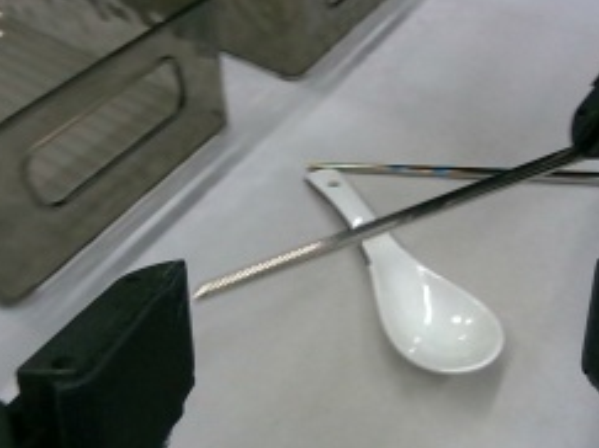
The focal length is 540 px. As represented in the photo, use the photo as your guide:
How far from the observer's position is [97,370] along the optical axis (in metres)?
0.066

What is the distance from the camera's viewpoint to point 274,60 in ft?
1.095

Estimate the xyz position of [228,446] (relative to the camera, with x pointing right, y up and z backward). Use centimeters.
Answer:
(-2.6, -8.2, -19.4)

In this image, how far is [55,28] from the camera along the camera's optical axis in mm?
356

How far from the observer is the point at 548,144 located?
29.9 cm

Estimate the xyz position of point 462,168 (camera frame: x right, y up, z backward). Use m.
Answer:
(0.089, 0.030, -0.286)

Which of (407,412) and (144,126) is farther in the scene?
(144,126)

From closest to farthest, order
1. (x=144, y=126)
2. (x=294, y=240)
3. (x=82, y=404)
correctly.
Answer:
(x=82, y=404), (x=294, y=240), (x=144, y=126)

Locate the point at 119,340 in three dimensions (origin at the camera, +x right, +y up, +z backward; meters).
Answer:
(-0.024, -0.016, -0.072)

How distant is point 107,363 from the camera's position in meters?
0.068

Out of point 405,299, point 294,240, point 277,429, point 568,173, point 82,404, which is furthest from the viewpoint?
point 568,173

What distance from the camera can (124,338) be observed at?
0.073 meters

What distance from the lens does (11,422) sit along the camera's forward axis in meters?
0.065

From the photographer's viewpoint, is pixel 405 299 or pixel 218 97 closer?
pixel 405 299

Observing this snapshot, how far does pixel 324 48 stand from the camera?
1.128 ft

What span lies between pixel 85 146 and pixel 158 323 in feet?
0.772

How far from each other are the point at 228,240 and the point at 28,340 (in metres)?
0.092

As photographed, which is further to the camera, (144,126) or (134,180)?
(144,126)

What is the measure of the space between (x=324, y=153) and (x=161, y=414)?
0.735 feet

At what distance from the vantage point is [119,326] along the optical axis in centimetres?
7.5

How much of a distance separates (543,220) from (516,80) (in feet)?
0.396

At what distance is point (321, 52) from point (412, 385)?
0.223 meters
